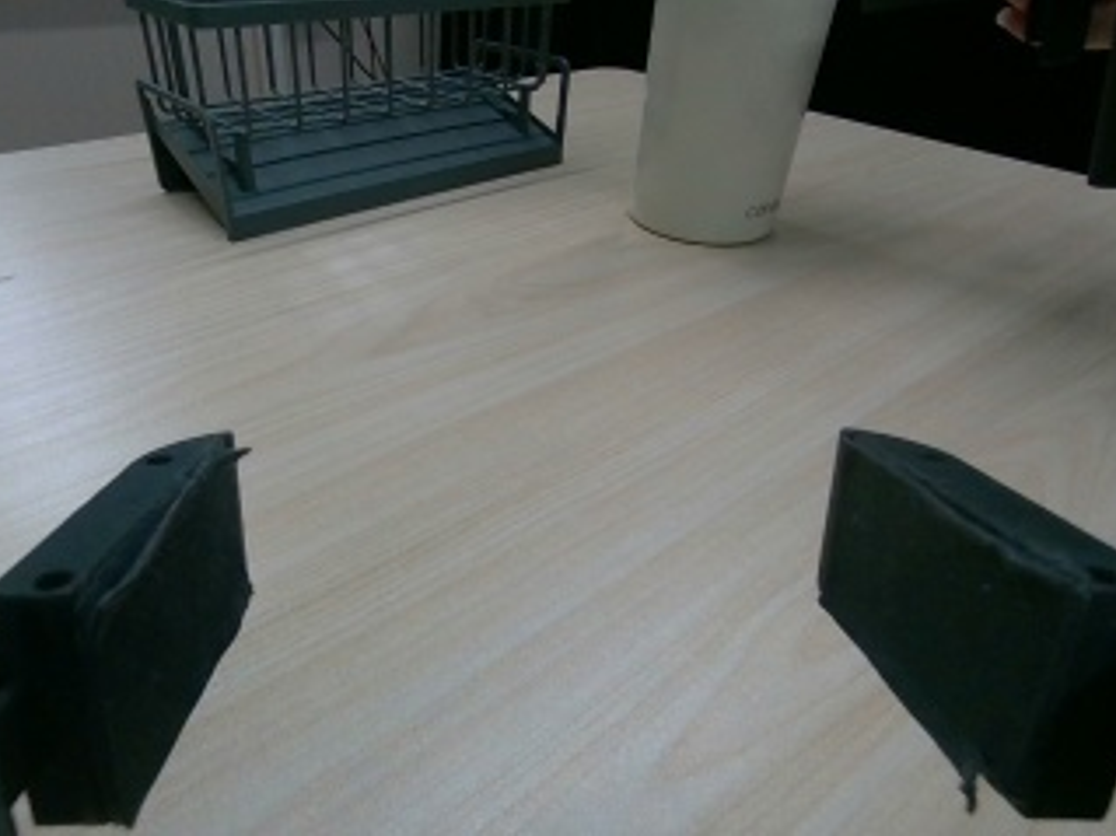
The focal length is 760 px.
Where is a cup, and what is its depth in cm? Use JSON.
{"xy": [736, 43], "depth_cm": 33.6}
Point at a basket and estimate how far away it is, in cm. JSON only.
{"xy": [334, 106], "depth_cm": 46.7}
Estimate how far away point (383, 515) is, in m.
0.216
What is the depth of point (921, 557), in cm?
7.9
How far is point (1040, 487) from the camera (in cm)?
23.8
